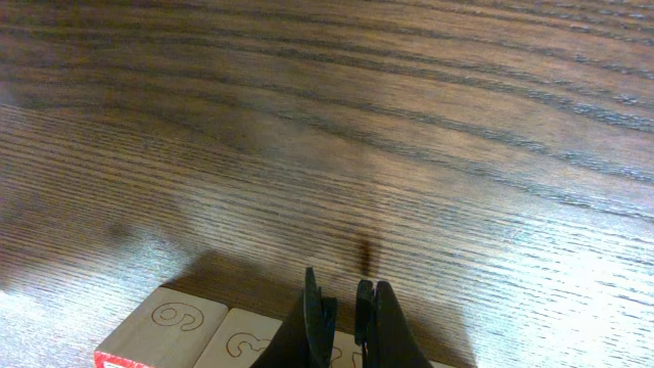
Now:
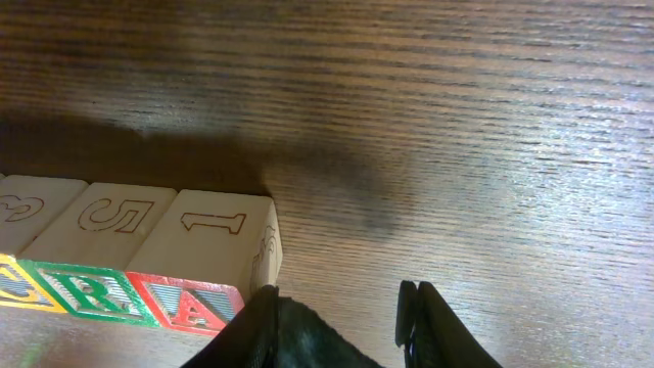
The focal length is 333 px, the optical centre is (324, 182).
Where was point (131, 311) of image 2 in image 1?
out of view
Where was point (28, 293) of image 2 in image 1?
out of view
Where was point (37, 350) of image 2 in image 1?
out of view
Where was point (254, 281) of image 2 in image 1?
moved
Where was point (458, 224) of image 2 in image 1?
out of view
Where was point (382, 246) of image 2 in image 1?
out of view
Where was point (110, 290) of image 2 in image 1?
out of view
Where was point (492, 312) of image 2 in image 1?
out of view
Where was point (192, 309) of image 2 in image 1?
out of view
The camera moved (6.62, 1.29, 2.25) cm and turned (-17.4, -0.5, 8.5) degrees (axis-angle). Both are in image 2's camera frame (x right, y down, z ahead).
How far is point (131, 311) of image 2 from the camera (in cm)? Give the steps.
In image 1: out of view, so can't triangulate
Depth by eye ≈ 8.9 cm
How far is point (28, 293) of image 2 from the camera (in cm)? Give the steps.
In image 1: out of view, so can't triangulate
Depth by eye ≈ 9.3 cm
